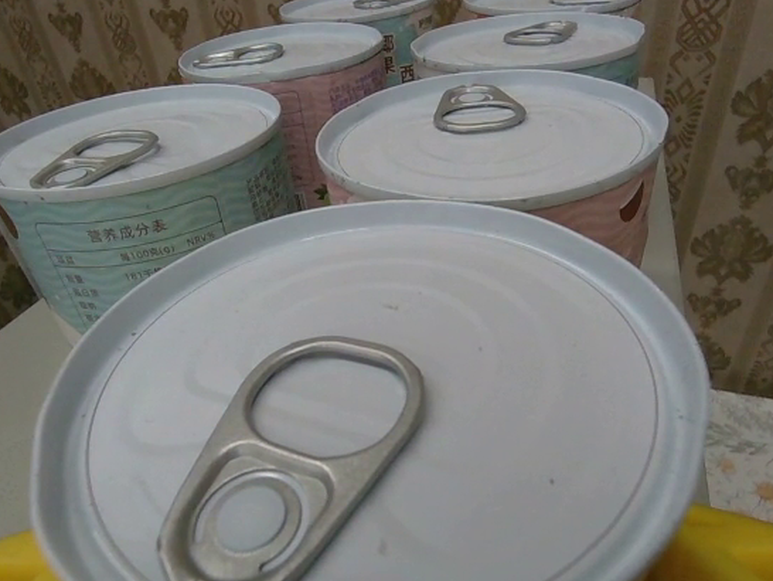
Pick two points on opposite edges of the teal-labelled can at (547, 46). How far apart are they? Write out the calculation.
Actual span ~ 7.2 cm
Opposite edges: (415, 41), (639, 50)
Span in the image = sqrt((639 - 415)**2 + (50 - 41)**2) = 224 px
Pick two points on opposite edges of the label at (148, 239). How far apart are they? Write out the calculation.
Actual span ~ 6.5 cm
Opposite edges: (28, 267), (295, 207)
Span in the image = sqrt((295 - 28)**2 + (267 - 207)**2) = 274 px
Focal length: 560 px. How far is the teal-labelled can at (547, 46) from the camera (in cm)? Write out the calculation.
Distance = focal length * actual span / span in the image = 560 * 7.2 / 224 = 18.0 cm
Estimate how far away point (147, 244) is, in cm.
12.0
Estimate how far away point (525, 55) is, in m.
0.165
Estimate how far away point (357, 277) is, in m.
0.091
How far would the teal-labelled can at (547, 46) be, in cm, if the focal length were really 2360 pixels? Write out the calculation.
Distance = focal length * actual span / span in the image = 2360 * 7.2 / 224 = 75.9 cm
